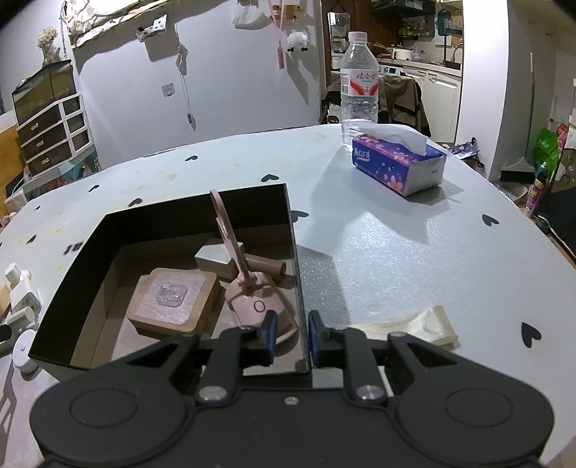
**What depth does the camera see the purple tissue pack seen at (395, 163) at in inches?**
12.1

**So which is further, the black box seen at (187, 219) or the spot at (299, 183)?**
spot at (299, 183)

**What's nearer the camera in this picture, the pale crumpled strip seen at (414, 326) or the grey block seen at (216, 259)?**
pale crumpled strip

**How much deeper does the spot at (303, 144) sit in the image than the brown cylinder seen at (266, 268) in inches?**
10.6

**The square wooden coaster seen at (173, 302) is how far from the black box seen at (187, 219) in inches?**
3.3

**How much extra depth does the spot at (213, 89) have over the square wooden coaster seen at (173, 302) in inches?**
29.4

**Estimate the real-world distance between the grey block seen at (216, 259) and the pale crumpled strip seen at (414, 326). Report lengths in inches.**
6.8

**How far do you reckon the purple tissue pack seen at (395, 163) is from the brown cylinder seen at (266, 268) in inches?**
8.4

